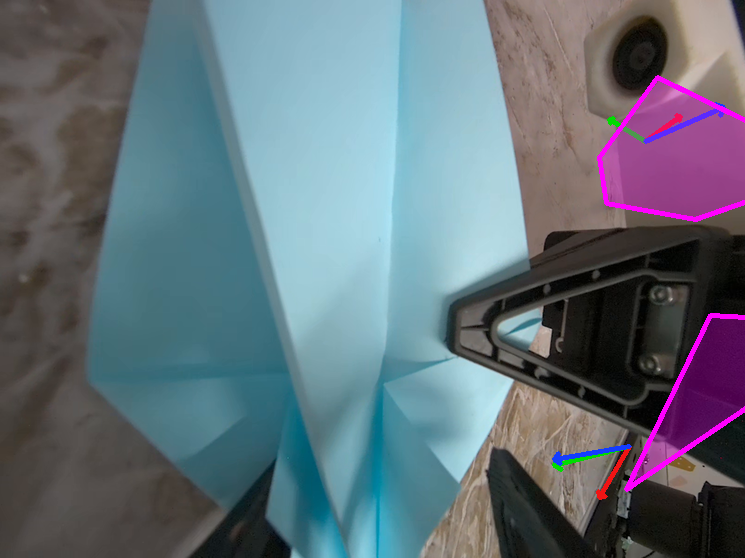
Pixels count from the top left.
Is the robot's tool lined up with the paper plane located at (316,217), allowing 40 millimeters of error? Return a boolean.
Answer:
False
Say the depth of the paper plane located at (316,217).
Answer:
71 millimeters.
